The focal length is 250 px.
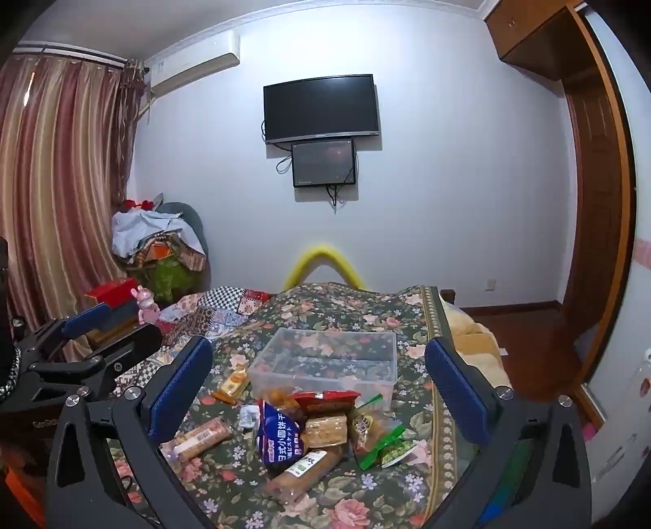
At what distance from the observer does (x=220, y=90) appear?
1.412 m

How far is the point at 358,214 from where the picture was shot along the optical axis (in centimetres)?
155.4

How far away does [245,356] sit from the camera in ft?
1.793

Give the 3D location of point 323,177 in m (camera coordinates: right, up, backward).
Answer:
(0.032, 0.557, -1.443)

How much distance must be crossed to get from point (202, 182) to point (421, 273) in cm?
169.0

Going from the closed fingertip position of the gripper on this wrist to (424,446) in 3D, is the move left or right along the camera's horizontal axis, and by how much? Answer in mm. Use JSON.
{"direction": "right", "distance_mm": 155}

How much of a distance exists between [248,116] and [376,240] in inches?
48.23

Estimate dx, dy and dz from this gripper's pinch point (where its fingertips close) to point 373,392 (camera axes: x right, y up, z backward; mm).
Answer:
(87, -156, -227)

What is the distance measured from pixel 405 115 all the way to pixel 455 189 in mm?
572

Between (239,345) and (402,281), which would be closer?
(239,345)

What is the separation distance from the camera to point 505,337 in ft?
4.318

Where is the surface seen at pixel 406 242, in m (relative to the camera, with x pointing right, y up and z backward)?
(0.575, 0.180, -1.557)

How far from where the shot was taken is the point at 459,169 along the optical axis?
1347 mm

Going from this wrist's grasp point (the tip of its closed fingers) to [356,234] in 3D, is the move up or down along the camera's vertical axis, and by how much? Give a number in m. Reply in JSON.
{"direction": "up", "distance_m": 0.267}

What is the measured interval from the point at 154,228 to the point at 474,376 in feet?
6.015

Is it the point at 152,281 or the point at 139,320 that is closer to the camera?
the point at 139,320

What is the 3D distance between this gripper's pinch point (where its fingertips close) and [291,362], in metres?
0.440

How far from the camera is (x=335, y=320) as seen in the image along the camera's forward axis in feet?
2.178

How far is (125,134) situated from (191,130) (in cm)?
65.3

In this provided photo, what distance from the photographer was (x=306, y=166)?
143.5 centimetres

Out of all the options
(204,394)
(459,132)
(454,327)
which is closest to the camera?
(204,394)

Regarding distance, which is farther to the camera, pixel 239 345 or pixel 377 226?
pixel 377 226

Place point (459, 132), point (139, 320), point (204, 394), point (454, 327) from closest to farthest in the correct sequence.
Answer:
point (204, 394) < point (454, 327) < point (139, 320) < point (459, 132)

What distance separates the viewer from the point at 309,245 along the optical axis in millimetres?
1664

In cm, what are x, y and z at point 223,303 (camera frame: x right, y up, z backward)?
(-43.6, -15.6, -110.8)

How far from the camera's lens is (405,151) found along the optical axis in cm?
138.0

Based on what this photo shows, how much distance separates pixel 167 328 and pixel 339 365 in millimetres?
834
